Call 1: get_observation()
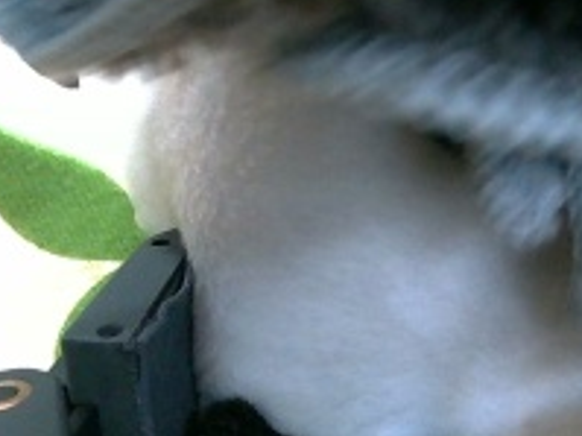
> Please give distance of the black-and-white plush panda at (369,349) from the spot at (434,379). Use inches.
0.4 inches
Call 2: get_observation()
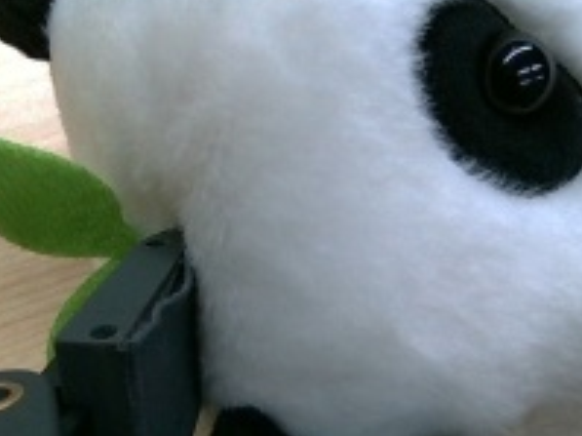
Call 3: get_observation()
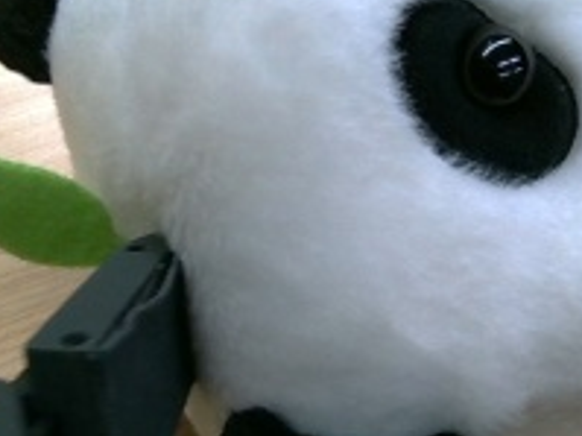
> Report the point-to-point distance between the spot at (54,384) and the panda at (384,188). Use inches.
1.8 inches
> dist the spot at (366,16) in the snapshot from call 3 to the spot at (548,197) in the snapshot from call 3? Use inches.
1.3 inches
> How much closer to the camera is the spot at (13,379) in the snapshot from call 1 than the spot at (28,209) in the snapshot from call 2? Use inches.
1.2 inches
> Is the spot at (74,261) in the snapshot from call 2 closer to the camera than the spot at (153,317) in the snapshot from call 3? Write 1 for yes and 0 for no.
0
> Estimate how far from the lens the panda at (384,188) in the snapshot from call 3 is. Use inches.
3.3 inches
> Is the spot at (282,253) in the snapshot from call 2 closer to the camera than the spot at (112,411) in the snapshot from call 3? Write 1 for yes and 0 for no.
0
